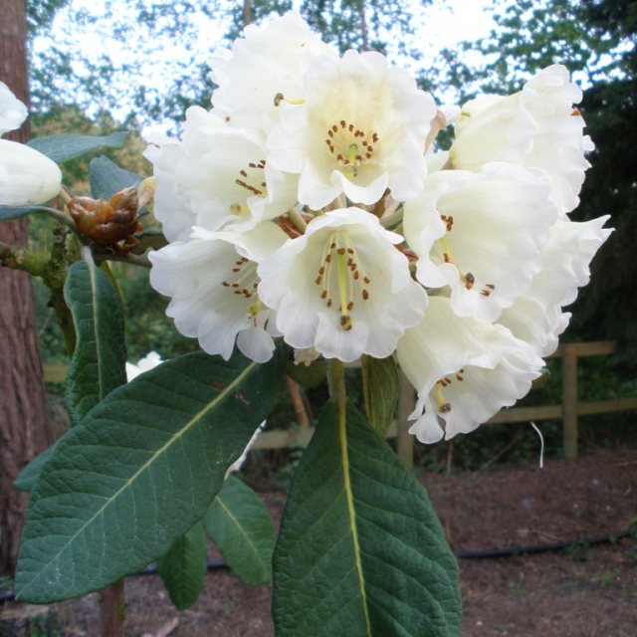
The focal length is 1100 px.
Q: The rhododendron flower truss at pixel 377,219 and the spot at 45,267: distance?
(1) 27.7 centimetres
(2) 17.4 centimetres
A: (2) 17.4 centimetres
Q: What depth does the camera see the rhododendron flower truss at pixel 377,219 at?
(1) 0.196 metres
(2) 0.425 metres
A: (2) 0.425 metres
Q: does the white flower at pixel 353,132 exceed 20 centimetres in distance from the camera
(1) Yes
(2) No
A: (1) Yes
